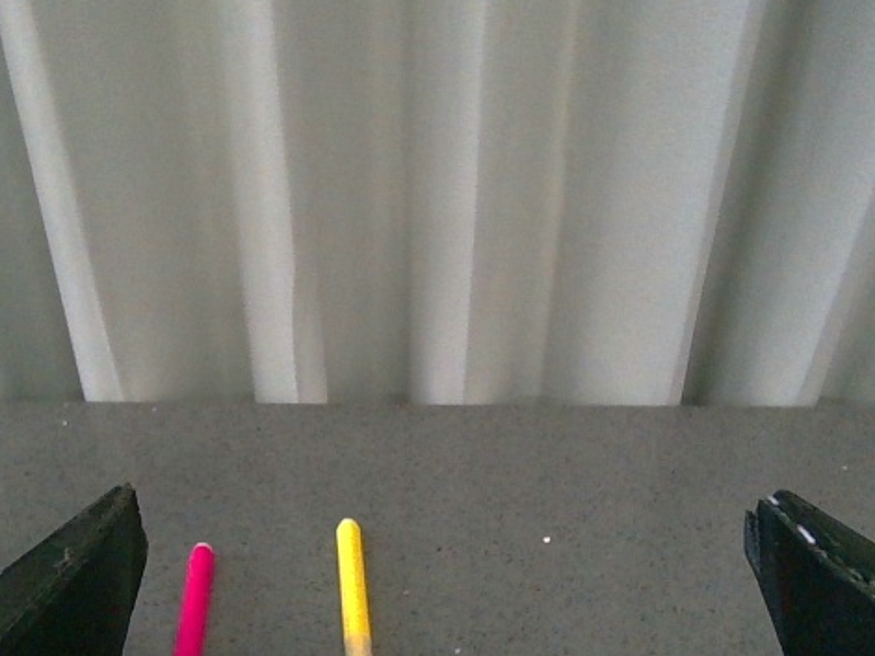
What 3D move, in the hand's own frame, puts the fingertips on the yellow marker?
left by 2.0 cm / down by 28.4 cm / forward by 22.3 cm
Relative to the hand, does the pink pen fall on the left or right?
left
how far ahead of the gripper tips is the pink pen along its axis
21.5 cm
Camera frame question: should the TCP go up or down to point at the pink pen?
down
